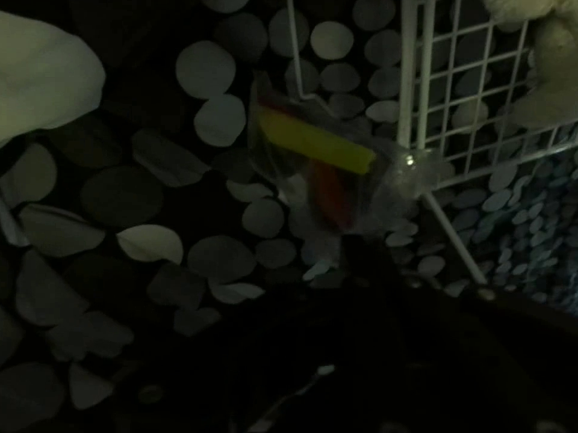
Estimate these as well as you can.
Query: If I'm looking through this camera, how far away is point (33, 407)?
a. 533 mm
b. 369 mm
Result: a
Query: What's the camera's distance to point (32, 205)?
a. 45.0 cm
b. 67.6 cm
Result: a
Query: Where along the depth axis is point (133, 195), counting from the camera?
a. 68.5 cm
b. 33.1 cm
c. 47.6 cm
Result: c
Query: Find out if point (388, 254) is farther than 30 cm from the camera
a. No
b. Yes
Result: a
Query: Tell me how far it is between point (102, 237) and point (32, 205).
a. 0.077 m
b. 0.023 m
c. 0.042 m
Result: a
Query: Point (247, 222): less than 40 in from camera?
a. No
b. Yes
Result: b
